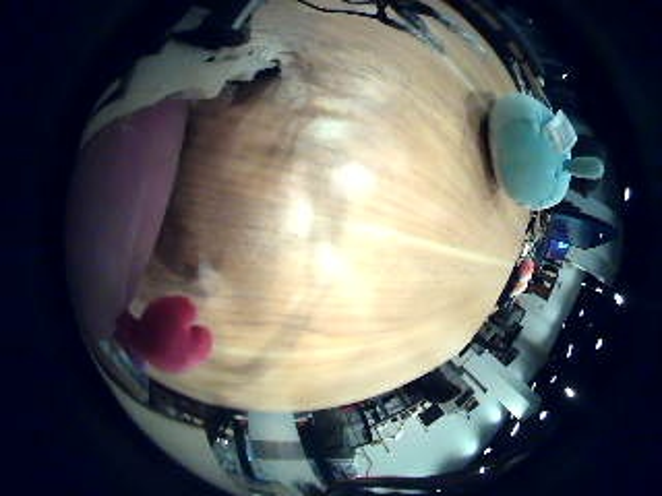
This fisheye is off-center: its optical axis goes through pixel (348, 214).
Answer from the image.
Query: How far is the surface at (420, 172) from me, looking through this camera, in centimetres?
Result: About 8.7 cm.
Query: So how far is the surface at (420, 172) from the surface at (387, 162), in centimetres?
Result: About 2.5 cm.
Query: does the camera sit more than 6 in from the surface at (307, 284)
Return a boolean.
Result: False
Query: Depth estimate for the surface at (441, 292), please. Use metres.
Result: About 0.135 m.
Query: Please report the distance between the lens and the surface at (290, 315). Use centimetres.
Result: About 8.5 cm.
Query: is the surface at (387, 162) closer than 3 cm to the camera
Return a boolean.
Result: False
